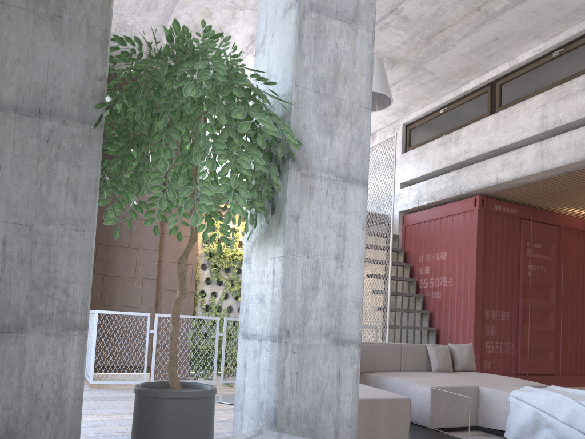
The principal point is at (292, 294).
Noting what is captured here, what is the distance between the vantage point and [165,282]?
891cm

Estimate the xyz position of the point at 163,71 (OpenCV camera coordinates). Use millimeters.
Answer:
(-468, -811, 1820)

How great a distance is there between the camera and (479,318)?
26.3 feet

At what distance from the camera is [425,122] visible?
9.40 m

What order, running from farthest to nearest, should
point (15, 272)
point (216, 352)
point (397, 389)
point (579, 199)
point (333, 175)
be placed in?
point (579, 199) > point (216, 352) > point (397, 389) > point (333, 175) > point (15, 272)

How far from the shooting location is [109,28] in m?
1.81

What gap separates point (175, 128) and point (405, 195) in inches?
324

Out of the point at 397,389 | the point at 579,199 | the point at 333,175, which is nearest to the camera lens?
the point at 333,175

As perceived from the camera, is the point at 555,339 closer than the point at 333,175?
No

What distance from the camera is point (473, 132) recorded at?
8.16 meters

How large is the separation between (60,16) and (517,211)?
822 cm

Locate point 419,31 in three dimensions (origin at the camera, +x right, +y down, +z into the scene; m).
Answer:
(1.77, -3.68, 6.99)

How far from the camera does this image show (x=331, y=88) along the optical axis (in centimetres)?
222

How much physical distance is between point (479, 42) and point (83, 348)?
745cm

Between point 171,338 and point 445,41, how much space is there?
6.91 meters

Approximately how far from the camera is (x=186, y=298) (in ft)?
29.7

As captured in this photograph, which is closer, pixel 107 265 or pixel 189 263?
pixel 107 265

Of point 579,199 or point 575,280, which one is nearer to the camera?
point 579,199

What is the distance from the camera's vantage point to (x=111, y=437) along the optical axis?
12.9 feet

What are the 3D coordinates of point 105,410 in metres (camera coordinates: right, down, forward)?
(-1.86, 1.15, 5.00)

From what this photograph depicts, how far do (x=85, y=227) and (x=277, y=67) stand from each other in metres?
1.19

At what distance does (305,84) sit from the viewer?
2.16 metres

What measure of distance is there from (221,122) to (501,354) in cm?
766
